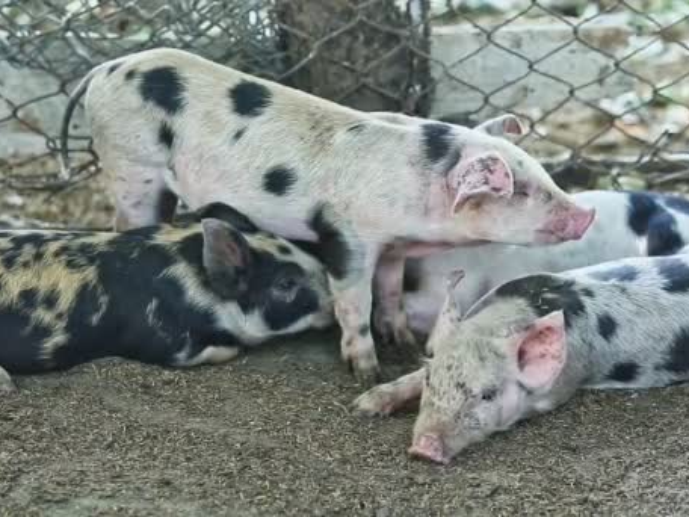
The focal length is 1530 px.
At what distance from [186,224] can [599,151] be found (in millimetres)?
2509

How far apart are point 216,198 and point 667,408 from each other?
132 centimetres

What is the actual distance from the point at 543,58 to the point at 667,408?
1.44 metres

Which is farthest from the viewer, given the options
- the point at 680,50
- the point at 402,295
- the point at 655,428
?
the point at 680,50

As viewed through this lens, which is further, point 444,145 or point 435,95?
point 435,95

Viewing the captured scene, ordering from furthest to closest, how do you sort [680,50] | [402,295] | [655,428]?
[680,50] > [402,295] > [655,428]

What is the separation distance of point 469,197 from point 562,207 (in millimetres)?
269

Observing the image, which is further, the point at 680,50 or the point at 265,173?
the point at 680,50

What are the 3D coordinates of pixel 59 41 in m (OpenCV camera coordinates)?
(-0.88, -0.67, 4.74)

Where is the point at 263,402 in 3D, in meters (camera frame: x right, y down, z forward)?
(-0.20, 0.35, 3.75)

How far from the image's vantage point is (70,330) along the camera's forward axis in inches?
154

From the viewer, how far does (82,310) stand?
3.92 metres

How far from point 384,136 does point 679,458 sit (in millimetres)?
1153

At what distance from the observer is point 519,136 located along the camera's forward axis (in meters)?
4.45

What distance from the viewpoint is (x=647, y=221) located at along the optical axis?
4.49 m

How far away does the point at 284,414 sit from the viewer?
366 cm

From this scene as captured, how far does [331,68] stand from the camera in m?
4.78

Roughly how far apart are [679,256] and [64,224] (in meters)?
2.33

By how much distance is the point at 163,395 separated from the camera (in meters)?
3.77

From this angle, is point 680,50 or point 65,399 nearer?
point 65,399

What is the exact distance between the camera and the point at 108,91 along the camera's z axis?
4240 millimetres

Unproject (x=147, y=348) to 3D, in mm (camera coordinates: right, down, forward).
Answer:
(-505, 230, 3941)

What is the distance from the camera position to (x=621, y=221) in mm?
4470
